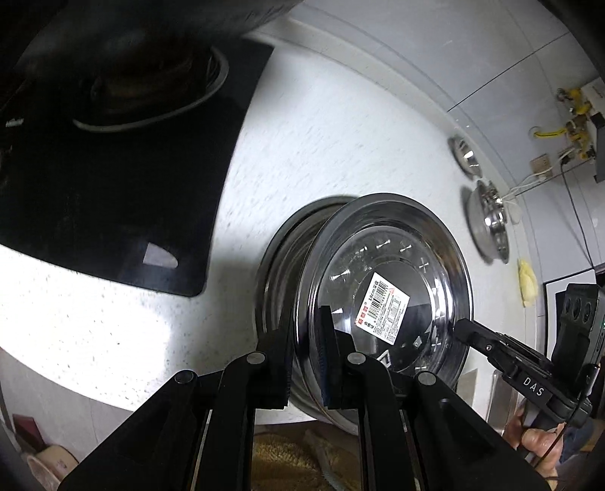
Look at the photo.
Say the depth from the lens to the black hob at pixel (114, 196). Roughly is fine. 12cm
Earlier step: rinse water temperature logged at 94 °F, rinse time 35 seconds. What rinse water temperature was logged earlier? 94 °F
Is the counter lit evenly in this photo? No, there is a bright glare on the left part of the counter, while the top left corner is quite dark.
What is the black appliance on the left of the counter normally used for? Cooking food
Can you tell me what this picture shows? A black two-fingered gripper reaches toward shiny round metal dishes on a white kitchen counter, with a black stove to the left and a hand holding another black device at the lower right.
